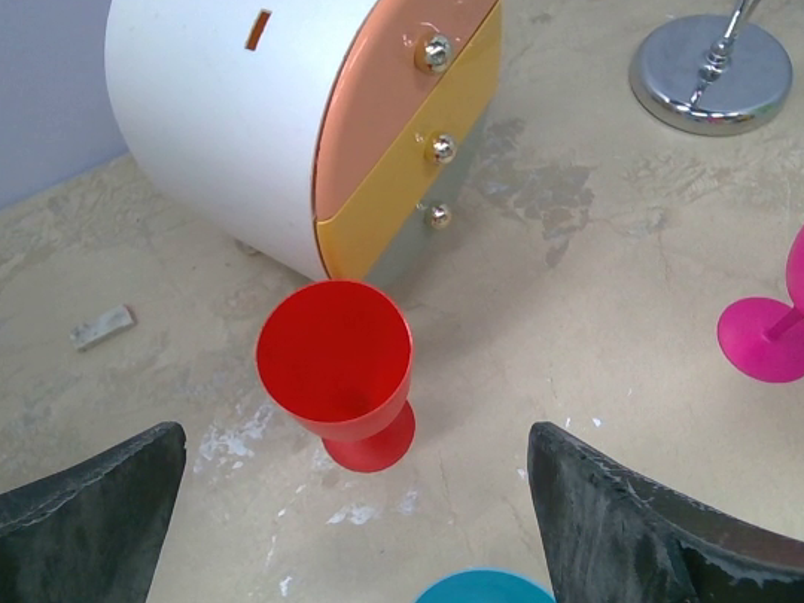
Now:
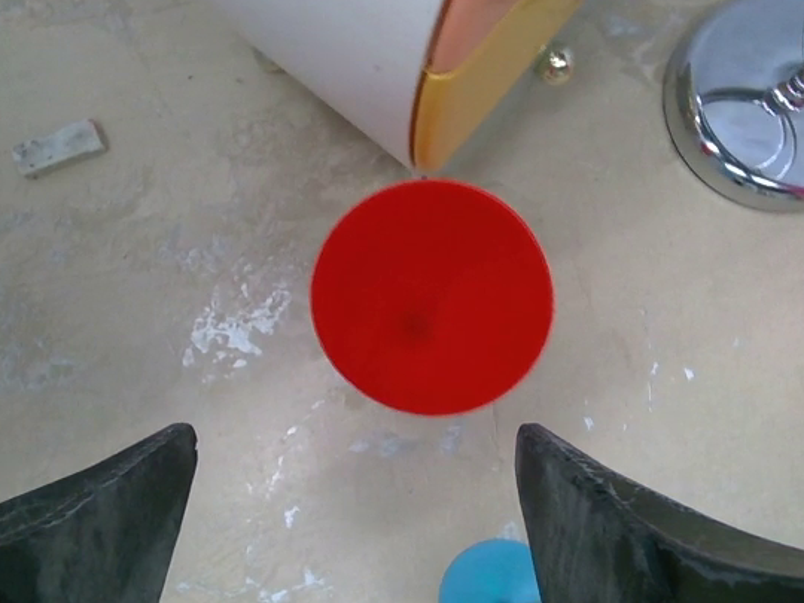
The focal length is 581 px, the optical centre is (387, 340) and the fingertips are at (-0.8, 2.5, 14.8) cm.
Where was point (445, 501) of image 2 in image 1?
[412, 555]
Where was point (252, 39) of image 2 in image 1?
[233, 233]
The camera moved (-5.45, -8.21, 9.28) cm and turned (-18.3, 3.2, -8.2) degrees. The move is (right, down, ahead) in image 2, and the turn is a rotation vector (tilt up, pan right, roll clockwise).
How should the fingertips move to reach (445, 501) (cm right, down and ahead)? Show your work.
In image 1: (412, 555)
Lens distortion: small
Corrected for the turn = (412, 555) rotated by (18.3, -3.2, 8.2) degrees = (363, 360)
Disparity in y = 360 - 501 = -141 px
Pixels from centre = 360 - 340 = 20 px
Depth = (focal length × move down - pixels from centre × move ahead) / disparity = (581 × (-8.21) - 20 × 9.28) / (-141) = (-4770.01 - 185.6) / (-141) = -4955.61 / (-141) = 35.1 cm
Right of the camera = (x - centre x) × depth / focal length = (445 - 387) × 35.1 / 581 = 3.5 cm
Down from the camera = (y - centre y) × depth / focal length = (501 - 340) × 35.1 / 581 = 9.7 cm
Offset = (right, down, depth) - fingertips = (3.5, 9.7, 35.1) - (-0.8, 2.5, 14.8) = (4.3, 7.2, 20.3) cm
Between the fingers? no
